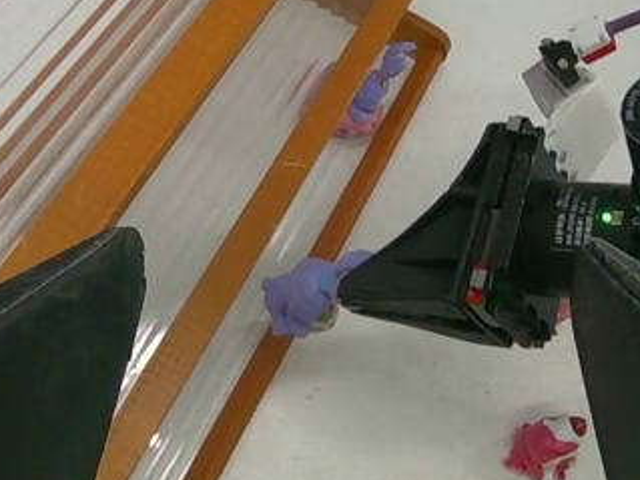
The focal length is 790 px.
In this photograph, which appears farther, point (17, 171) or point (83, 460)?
point (17, 171)

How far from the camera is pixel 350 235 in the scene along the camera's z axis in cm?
59.8

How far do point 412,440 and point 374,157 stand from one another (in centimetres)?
21.1

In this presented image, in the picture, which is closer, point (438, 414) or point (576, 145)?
point (576, 145)

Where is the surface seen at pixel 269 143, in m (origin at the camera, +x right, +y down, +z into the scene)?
(-0.027, -0.054, 0.440)

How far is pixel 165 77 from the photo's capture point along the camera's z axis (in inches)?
11.44

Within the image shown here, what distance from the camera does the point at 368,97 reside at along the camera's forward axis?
1.934 feet

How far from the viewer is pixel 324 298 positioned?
0.46 m

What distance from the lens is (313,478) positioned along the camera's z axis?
0.53m

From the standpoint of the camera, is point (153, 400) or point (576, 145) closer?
point (153, 400)

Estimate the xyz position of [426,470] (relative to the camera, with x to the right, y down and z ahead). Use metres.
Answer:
(0.073, 0.156, 0.550)

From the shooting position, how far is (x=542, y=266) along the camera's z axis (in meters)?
0.36

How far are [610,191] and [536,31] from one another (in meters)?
0.41

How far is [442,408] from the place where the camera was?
567 millimetres

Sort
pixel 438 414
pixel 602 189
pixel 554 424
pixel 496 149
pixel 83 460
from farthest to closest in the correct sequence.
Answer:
pixel 438 414 > pixel 554 424 > pixel 496 149 > pixel 602 189 > pixel 83 460

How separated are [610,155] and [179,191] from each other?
341 millimetres

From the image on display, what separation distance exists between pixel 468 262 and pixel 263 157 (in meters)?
0.14

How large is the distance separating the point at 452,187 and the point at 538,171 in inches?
1.81

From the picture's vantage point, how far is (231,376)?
0.54 metres

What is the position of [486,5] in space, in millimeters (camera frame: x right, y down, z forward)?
(156, -219, 713)

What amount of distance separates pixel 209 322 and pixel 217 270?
0.03 m

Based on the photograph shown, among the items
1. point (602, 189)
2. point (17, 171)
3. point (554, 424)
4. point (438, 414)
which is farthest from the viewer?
point (438, 414)

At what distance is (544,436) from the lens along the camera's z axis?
1.725 feet
